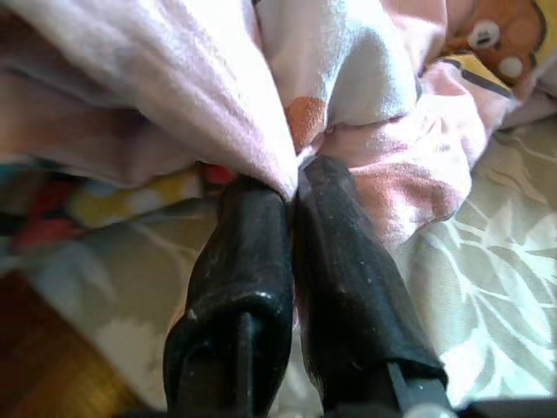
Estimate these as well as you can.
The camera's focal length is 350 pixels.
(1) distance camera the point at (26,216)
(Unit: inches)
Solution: 5.5 inches.
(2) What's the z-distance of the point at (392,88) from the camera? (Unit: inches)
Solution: 3.7 inches.
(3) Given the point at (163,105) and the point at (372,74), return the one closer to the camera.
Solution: The point at (163,105).
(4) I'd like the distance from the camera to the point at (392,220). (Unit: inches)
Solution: 4.0 inches.
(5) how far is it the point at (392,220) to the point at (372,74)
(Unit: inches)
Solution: 1.6 inches.
